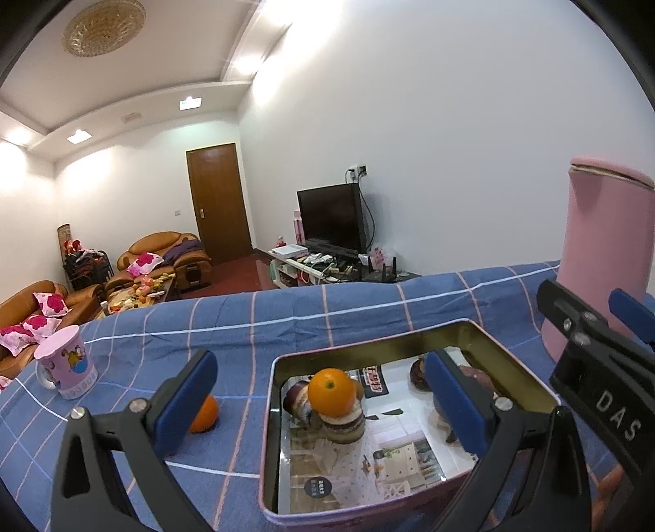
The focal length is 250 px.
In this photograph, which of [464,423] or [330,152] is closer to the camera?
[464,423]

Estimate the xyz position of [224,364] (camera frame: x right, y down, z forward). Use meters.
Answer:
(-0.111, 0.098, 0.266)

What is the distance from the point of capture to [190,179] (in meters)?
3.546

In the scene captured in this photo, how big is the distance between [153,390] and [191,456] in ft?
0.405

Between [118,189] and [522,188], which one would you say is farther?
[118,189]

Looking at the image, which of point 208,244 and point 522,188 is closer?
point 522,188

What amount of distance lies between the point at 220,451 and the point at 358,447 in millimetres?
116

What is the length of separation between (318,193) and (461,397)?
6.016 feet

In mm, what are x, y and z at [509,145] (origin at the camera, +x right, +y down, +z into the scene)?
(760, -542, 680)

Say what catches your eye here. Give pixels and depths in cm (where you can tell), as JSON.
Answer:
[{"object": "pink rectangular metal tin", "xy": [528, 379]}, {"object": "blue checked tablecloth", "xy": [287, 323], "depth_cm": 28.2}]

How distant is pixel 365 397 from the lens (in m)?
0.212

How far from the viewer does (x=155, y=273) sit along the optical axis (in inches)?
102.11

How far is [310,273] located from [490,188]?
122.3cm

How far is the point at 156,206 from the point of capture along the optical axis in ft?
10.972

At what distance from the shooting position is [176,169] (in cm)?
338.5

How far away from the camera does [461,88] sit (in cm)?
74.2

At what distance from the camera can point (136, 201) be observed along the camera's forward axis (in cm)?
313.4

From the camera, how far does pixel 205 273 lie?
3.035m
